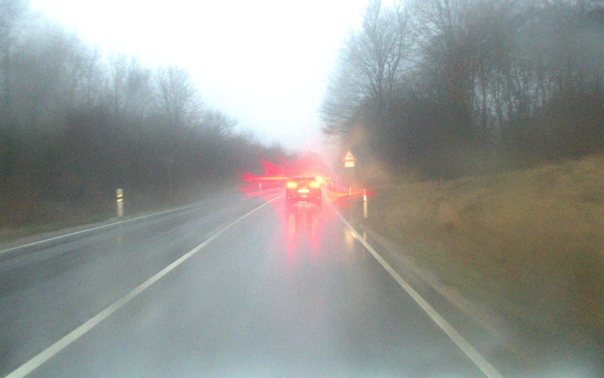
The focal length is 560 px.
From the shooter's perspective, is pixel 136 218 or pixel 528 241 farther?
pixel 136 218

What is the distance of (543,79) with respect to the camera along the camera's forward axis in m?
28.3

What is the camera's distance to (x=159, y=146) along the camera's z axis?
149 feet

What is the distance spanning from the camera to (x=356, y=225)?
3549 cm

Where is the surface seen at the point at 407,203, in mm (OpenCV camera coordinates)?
(4055, 517, 21259)

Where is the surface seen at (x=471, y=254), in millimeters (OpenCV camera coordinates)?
(3286, 1197, 10762)

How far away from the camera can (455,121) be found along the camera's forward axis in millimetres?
32090

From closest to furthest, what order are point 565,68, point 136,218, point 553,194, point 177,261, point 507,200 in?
point 177,261 < point 553,194 < point 507,200 < point 136,218 < point 565,68

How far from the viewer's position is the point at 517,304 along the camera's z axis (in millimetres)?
6802

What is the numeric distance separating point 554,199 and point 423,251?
314 centimetres

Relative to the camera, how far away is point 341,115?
35224 millimetres

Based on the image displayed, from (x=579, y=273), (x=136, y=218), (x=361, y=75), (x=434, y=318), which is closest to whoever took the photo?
(x=434, y=318)

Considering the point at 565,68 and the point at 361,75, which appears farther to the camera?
the point at 361,75

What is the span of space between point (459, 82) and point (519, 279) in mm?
20893

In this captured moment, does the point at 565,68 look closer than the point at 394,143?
Yes

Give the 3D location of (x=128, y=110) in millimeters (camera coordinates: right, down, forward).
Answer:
(-14463, -6221, 46298)

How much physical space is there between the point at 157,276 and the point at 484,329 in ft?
15.7

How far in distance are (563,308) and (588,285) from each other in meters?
0.56

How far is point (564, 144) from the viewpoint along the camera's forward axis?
21.8 metres

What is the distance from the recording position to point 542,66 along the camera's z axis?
2527cm

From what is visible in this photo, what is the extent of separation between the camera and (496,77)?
86.1ft

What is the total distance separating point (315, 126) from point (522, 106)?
12.5 metres

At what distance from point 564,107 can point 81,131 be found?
922 inches
